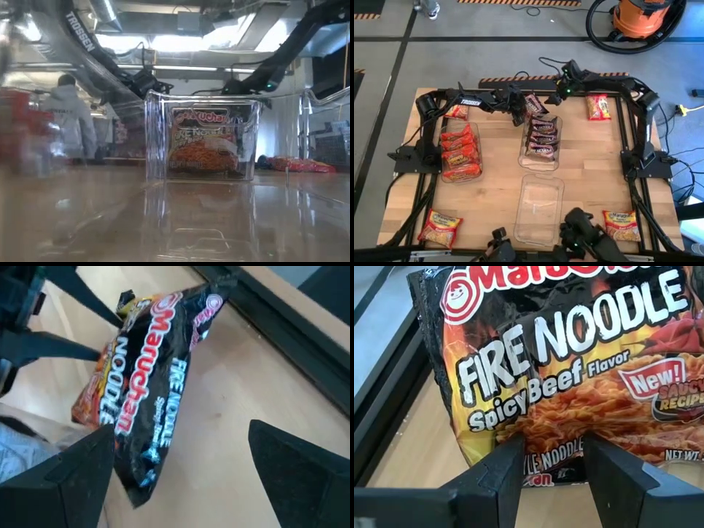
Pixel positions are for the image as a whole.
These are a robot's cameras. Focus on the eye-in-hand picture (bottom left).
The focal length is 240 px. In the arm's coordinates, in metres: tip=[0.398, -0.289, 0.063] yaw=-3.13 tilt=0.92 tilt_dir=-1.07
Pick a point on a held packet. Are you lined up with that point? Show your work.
Held packet: pixel (149, 382)
Spot straight below the gripper: (218, 454)
Offset right in the picture ≈ -0.026 m
Offset up in the picture ≈ 0.040 m
Picture right, in the arm's axes = (cos(yaw), sin(yaw)) = (cos(-3.13), sin(-3.13)) = (-1.000, -0.012)
Picture up, in the arm's axes = (-sin(yaw), cos(yaw)) = (0.012, -1.000)
Move = offset right · picture right + offset up · picture up = -0.026 · (-1.000, -0.012) + 0.040 · (0.012, -1.000) = (0.026, -0.040) m
New position = tip + move = (0.398, -0.289) + (0.026, -0.040) = (0.424, -0.329) m
Length of the move = √(0.026² + (-0.040)²) = 0.048 m
Lined up (within 0.02 m)? 0.048 ≥ 0.02, so no
